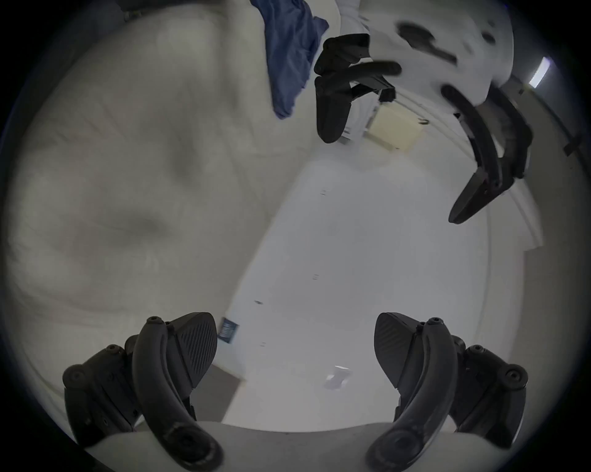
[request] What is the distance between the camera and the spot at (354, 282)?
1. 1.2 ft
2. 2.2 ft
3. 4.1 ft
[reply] 3
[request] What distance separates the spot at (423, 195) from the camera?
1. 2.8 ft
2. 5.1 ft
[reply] 2
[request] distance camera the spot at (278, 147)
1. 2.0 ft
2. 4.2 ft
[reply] 1
